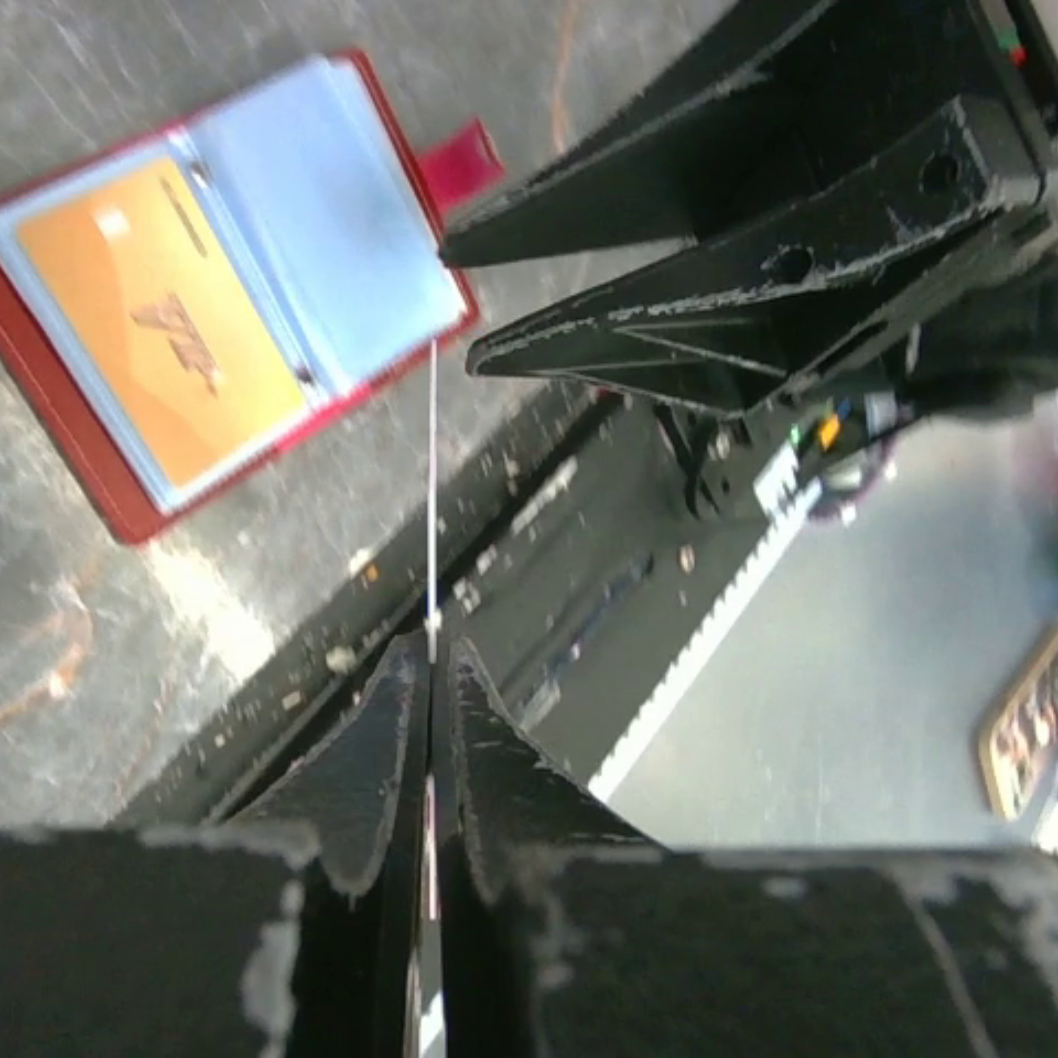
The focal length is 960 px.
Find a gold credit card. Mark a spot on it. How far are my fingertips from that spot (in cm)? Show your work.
Where the fingertips would meet: pixel (432, 651), depth: about 14.9 cm
Gold credit card: pixel (122, 247), depth: about 27.7 cm
Ahead = object depth - fingertip depth = 27.7 - 14.9 = 12.8 cm
Right of the fingertips: about -9.2 cm
Down from the fingertips: about -10.1 cm
Straight-line distance = sqrt(ahead^2 + right^2 + down^2) = sqrt(12.8^2 + (-9.2)^2 + (-10.1)^2) = 18.7 cm
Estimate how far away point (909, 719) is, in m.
0.58
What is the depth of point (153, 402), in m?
0.28
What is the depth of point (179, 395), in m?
0.29
